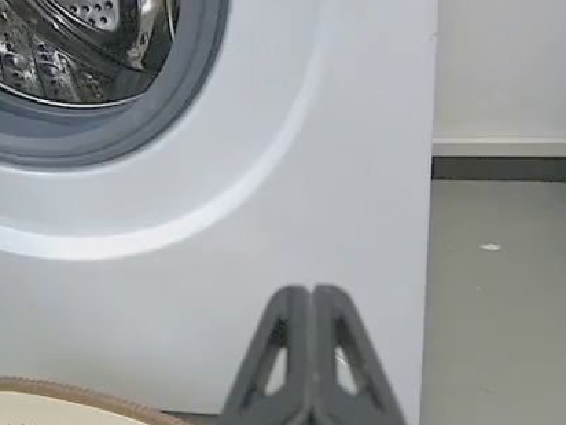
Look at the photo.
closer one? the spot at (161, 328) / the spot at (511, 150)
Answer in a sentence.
Of the spot at (161, 328) and the spot at (511, 150), nearest the camera position is the spot at (161, 328).

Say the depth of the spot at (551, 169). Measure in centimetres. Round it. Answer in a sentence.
From the lens, the spot at (551, 169) is about 101 cm away.

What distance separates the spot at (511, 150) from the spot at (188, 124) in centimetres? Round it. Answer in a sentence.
A straight line from the spot at (511, 150) to the spot at (188, 124) would be 64 cm long.

